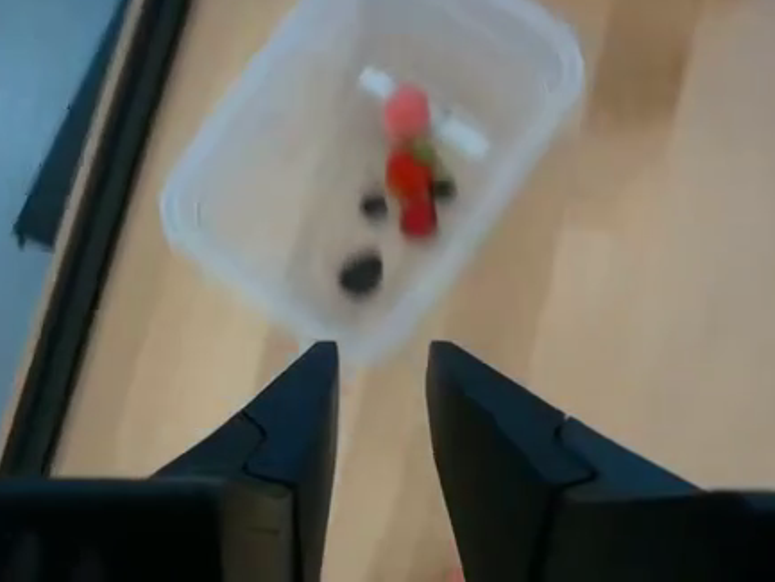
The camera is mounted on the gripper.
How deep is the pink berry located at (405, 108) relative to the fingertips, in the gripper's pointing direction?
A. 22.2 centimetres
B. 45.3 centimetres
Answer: A.
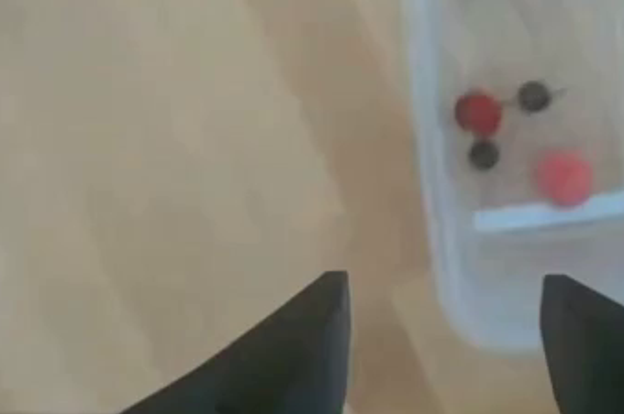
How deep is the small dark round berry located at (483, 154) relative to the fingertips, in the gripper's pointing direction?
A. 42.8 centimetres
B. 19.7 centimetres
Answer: B.
